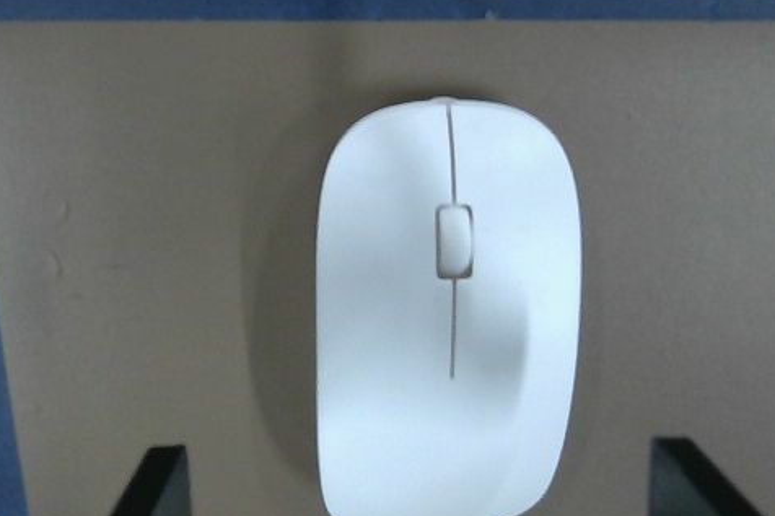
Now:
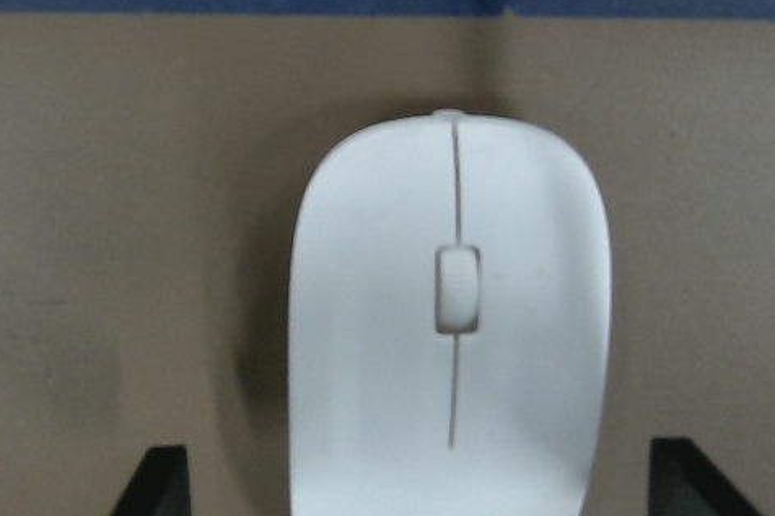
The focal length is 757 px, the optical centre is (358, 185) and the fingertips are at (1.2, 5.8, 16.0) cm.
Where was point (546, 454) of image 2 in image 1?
[530, 392]
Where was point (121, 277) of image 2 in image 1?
[171, 243]
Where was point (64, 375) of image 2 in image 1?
[121, 329]
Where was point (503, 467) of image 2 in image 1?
[495, 403]
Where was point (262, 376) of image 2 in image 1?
[290, 332]
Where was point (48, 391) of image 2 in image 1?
[107, 344]
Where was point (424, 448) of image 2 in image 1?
[428, 383]
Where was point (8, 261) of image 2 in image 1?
[77, 230]
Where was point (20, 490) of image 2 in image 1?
[80, 438]
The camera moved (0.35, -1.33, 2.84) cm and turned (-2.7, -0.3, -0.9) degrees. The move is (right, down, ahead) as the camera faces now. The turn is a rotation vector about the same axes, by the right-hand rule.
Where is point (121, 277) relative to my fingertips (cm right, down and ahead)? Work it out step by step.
In image 1: (171, 243)
Lens distortion: small
Corrected for the turn = (171, 243) rotated by (2.7, 0.3, 0.9) degrees = (175, 204)
Shift in y = 204 − 277 = -73 px
Pixels from centre = 204 − 185 = 19 px
Depth = (focal length × move down − pixels from centre × move ahead) / shift = (757 × (-1.33) − 19 × 2.84) / (-73) = (-1006.81 − 53.96) / (-73) = -1060.77 / (-73) = 14.5 cm
Right of the camera = (x − centre x) × depth / focal length = (121 − 358) × 14.5 / 757 = -4.5 cm
Down from the camera = (y − centre y) × depth / focal length = (277 − 185) × 14.5 / 757 = 1.8 cm
From the fingertips = (right, down, depth) − fingertips = (-4.5, 1.8, 14.5) − (1.2, 5.8, 16.0) = (-5.7, -4.0, -1.5) cm
Between the fingers? no
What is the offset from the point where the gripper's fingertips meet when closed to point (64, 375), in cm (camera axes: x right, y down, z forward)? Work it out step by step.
In image 1: (121, 329)
Lens distortion: small
Corrected for the turn = (121, 329) rotated by (2.7, 0.3, 0.9) degrees = (125, 288)
Shift in y = 288 − 375 = -87 px
Pixels from centre = 288 − 185 = 103 px
Depth = (focal length × move down − pixels from centre × move ahead) / shift = (757 × (-1.33) − 103 × 2.84) / (-87) = (-1006.81 − 292.52) / (-87) = -1299.33 / (-87) = 14.9 cm
Right of the camera = (x − centre x) × depth / focal length = (64 − 358) × 14.9 / 757 = -5.8 cm
Down from the camera = (y − centre y) × depth / focal length = (375 − 185) × 14.9 / 757 = 3.7 cm
From the fingertips = (right, down, depth) − fingertips = (-5.8, 3.7, 14.9) − (1.2, 5.8, 16.0) = (-7.0, -2.1, -1.1) cm
Between the fingers? no
